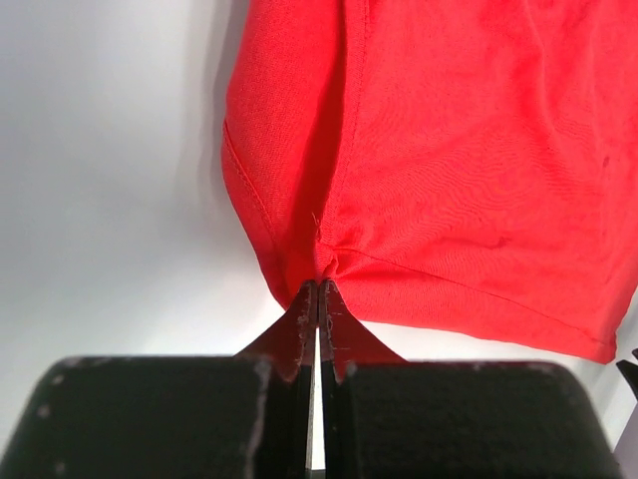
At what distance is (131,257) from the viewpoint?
147 millimetres

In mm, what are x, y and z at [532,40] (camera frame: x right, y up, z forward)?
(129, 121, 230)

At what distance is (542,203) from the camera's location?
28.6cm

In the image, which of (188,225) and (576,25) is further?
(576,25)

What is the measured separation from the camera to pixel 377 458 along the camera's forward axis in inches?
1.09

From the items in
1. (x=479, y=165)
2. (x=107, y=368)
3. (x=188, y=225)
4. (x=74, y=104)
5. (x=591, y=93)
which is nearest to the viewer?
(x=107, y=368)

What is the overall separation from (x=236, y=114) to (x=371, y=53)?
0.241 ft

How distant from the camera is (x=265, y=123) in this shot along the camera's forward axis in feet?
0.50

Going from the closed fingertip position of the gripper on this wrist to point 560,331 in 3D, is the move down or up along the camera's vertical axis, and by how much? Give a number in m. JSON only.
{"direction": "down", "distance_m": 0.070}

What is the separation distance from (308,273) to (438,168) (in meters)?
0.11

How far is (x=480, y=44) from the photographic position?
216 millimetres

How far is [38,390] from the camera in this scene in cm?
3.1

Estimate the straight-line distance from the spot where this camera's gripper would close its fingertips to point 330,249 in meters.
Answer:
0.04

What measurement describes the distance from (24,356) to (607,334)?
528 millimetres

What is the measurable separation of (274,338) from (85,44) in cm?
11.2

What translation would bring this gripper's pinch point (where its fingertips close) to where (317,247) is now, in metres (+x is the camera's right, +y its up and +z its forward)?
(0.000, 0.014, 0.022)

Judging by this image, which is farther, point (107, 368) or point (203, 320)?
point (203, 320)

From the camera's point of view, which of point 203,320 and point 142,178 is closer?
point 142,178

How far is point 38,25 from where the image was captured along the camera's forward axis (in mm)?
114

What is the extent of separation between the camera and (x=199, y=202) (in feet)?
0.51

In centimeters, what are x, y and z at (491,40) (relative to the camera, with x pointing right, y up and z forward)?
(9.9, 11.5, 21.9)

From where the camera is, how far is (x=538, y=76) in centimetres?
24.0

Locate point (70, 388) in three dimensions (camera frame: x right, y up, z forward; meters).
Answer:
(-0.020, -0.012, 0.031)

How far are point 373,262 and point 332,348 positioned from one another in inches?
5.09

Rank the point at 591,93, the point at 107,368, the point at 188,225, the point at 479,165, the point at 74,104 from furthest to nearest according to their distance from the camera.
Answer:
the point at 591,93 → the point at 479,165 → the point at 188,225 → the point at 74,104 → the point at 107,368

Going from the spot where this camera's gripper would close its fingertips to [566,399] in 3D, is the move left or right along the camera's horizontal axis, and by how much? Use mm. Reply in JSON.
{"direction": "right", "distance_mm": 22}

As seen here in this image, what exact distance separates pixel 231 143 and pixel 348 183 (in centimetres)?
6.1
